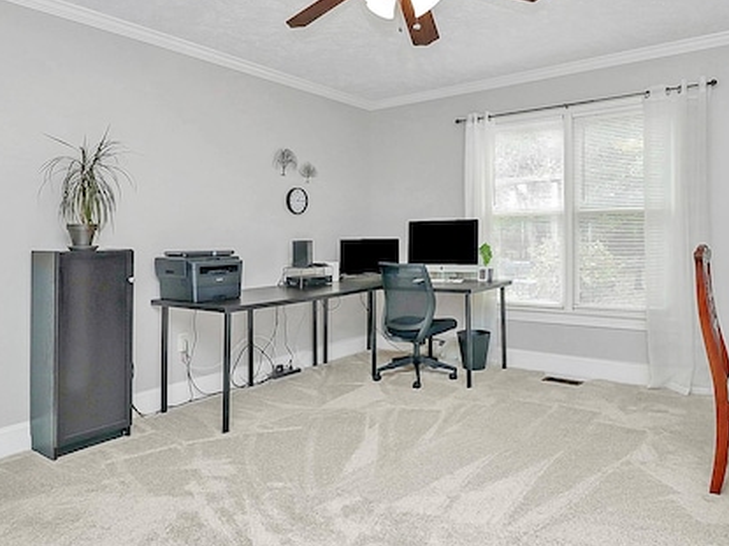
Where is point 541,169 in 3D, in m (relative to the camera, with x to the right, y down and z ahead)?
(1.47, -0.86, 4.55)

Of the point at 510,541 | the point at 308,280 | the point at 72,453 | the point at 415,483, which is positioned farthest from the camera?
the point at 308,280

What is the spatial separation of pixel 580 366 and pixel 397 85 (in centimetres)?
281

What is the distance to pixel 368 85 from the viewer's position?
4896 millimetres

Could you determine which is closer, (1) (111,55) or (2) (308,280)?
(1) (111,55)

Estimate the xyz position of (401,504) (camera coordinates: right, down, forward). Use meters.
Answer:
(0.16, 0.95, 2.38)

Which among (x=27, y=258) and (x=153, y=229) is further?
(x=153, y=229)

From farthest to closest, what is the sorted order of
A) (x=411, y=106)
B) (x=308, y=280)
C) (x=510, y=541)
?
(x=411, y=106)
(x=308, y=280)
(x=510, y=541)

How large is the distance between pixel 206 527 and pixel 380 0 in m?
2.20

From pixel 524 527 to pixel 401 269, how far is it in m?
2.25

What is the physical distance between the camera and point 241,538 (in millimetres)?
2162

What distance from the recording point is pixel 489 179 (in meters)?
4.71

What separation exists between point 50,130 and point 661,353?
4.13m

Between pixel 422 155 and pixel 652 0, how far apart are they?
8.10 feet

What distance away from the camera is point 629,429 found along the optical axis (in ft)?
10.4

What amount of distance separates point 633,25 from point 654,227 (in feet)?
4.56

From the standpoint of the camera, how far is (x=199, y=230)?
404 centimetres

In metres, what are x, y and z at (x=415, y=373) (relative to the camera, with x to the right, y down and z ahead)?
(0.41, 0.78, 4.48)

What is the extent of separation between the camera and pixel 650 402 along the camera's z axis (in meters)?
3.64

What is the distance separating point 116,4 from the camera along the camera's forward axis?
3.20 meters

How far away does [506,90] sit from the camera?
184 inches

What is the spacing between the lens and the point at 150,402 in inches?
148

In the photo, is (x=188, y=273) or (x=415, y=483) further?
(x=188, y=273)
